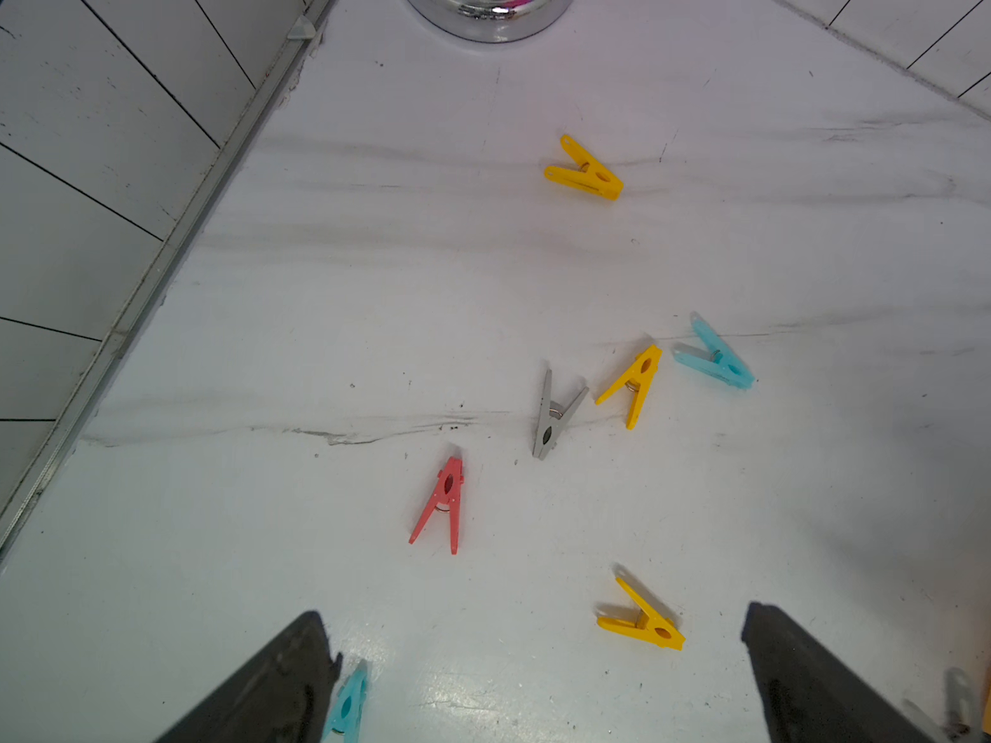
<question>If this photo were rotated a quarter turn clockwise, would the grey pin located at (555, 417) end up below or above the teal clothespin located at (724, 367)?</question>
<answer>above</answer>
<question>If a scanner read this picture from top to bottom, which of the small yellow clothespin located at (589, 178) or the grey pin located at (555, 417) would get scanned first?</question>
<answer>the small yellow clothespin</answer>
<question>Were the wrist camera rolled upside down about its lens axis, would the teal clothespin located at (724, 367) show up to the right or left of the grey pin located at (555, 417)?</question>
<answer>left</answer>
